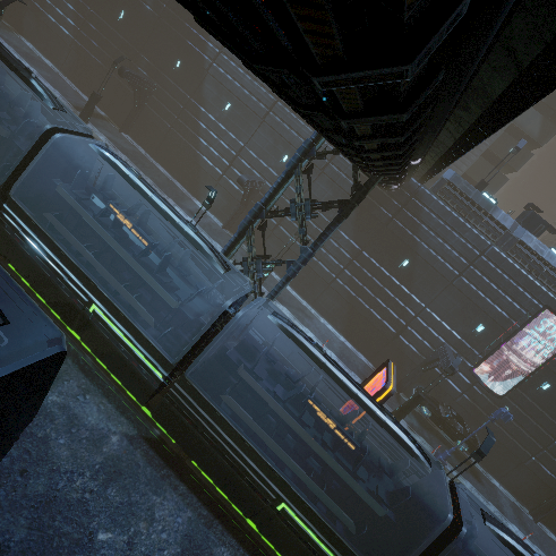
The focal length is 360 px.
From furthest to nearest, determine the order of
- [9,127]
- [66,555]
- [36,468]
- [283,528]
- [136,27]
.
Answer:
[136,27] > [9,127] > [283,528] > [36,468] > [66,555]

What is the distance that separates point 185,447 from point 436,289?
64.8 ft

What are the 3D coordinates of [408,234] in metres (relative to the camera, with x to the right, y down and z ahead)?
(9.14, -3.09, 24.81)

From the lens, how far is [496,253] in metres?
23.3

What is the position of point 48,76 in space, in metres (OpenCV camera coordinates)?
(-18.39, -16.26, 28.47)

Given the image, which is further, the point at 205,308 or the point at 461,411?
the point at 461,411

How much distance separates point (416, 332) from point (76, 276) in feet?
72.7

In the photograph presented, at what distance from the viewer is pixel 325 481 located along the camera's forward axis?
1155 cm

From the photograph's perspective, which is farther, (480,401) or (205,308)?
(480,401)

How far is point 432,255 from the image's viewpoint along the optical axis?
24593 millimetres

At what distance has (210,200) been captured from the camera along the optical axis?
51.3ft

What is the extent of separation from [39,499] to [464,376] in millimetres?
24996

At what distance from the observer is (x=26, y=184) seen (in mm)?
12173

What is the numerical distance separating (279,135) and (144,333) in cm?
1990

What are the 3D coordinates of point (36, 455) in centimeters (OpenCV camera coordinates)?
(-649, 473, 1050)

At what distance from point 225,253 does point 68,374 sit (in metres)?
6.74

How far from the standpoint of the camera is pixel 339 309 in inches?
1090

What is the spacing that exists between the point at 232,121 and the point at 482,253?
20.5 metres

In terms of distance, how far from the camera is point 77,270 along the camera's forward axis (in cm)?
1185

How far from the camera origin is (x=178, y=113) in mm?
28446

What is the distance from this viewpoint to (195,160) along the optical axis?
2872cm

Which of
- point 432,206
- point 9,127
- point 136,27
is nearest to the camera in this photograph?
point 9,127
